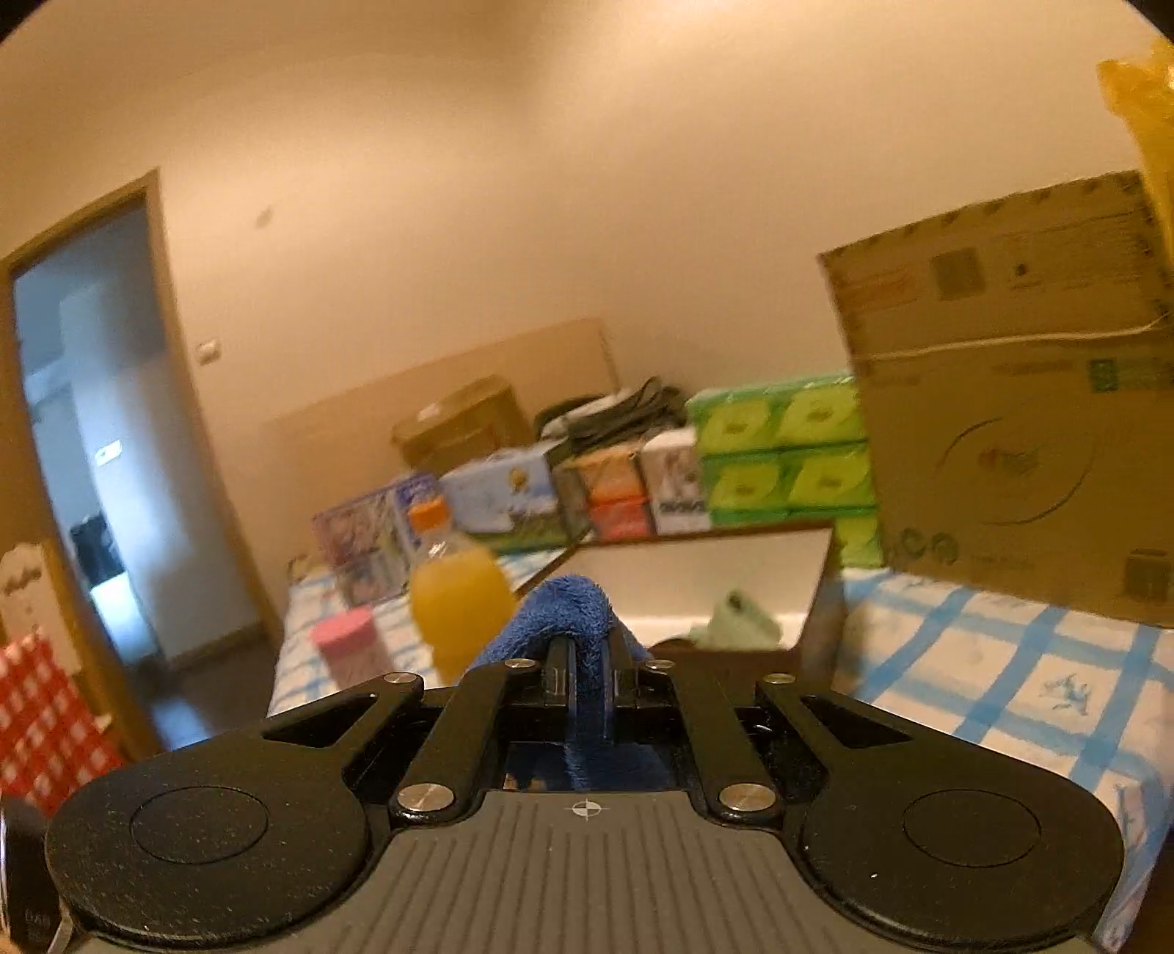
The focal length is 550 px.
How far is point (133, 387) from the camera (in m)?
2.208
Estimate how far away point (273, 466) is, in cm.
168.9
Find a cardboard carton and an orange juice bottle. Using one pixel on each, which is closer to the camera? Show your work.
Cardboard carton: pixel (1009, 336), depth ≈ 36.9 cm
Orange juice bottle: pixel (462, 601), depth ≈ 40.8 cm
Compare the depths: 36.9 < 40.8
Closer to the camera: cardboard carton
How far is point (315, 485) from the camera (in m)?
1.716
